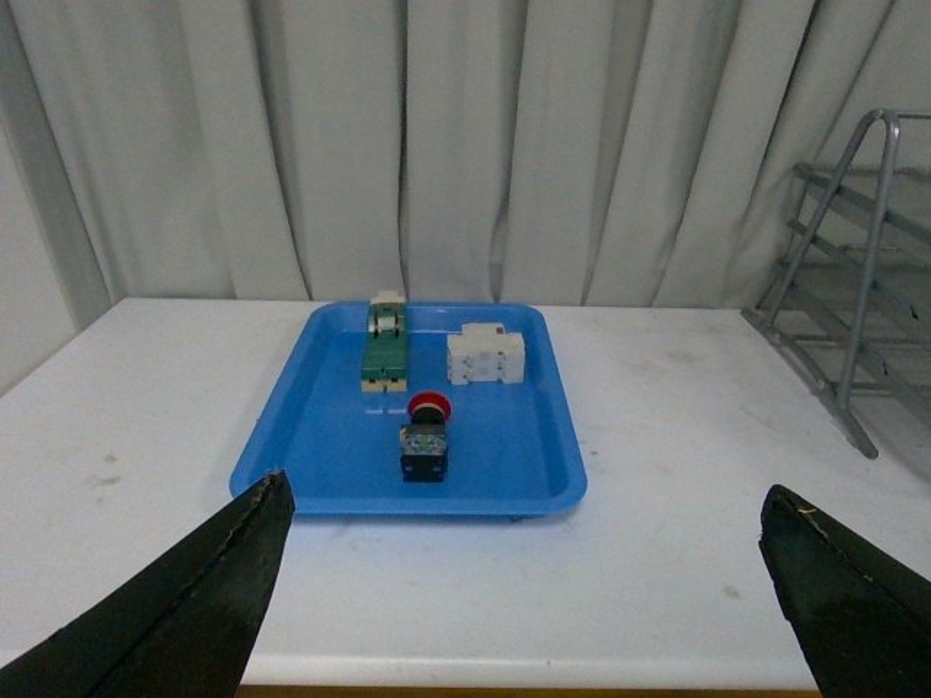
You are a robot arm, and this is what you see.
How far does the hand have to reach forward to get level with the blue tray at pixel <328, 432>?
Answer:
0.345 m.
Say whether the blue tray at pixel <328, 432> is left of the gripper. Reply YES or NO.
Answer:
YES.
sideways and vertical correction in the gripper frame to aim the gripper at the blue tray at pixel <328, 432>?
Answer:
Left by 0.132 m, then down by 0.253 m.
